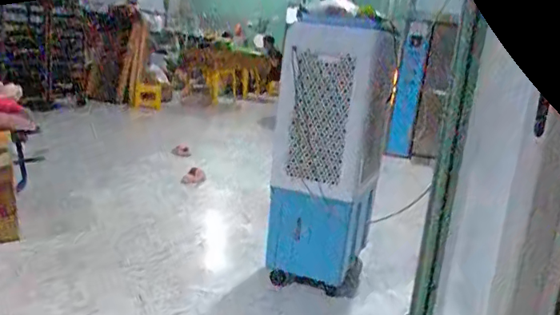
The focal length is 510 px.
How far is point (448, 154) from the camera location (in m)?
1.06

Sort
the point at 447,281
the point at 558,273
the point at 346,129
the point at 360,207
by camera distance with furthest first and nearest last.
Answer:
the point at 360,207, the point at 346,129, the point at 447,281, the point at 558,273

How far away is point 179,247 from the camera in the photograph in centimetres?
208.3

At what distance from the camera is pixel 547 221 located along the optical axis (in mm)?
453

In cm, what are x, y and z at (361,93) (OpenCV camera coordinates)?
(26.3, -20.6, 165.9)

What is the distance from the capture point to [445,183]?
1.08 metres

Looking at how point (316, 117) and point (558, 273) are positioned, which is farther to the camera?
point (316, 117)

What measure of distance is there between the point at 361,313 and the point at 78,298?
97.3cm

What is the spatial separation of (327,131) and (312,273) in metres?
0.60

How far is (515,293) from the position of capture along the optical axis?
0.48 m

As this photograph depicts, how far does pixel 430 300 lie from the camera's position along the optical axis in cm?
113.9

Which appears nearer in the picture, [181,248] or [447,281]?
[447,281]

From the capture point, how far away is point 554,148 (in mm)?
437

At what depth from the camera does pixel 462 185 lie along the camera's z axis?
41.51 inches

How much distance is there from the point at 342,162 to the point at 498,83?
2.799 ft

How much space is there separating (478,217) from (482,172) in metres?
0.10

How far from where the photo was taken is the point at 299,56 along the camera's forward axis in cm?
166.0

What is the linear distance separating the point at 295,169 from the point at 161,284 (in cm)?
66.0

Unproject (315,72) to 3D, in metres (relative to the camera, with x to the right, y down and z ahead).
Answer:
(0.117, -0.280, 1.680)

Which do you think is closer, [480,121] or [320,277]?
[480,121]

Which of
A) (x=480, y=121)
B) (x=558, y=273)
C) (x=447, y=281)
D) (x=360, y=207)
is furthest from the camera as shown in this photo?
(x=360, y=207)

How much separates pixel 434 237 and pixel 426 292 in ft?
0.42

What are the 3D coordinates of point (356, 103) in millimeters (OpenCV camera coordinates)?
(250, -176, 1672)
